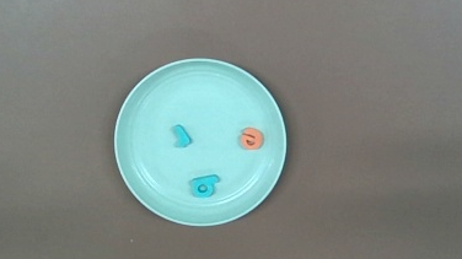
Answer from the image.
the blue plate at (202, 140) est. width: 8 in
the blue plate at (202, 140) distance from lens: 22 in
